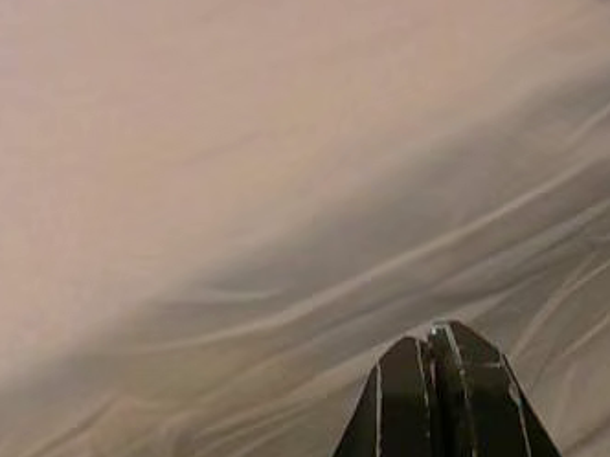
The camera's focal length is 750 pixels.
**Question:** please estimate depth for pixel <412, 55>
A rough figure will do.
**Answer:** The depth is 24cm.

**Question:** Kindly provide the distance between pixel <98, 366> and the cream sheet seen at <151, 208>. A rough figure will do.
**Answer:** Roughly 5cm in a straight line.

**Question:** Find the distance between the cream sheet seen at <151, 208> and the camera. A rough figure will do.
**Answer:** 24cm from the camera.

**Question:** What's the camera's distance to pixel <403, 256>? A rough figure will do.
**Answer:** It's about 24cm away.

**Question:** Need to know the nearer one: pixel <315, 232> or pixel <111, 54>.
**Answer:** pixel <315, 232>

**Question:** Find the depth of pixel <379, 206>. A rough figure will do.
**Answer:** Somewhere near 23cm.

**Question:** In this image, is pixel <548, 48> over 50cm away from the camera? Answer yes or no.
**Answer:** no

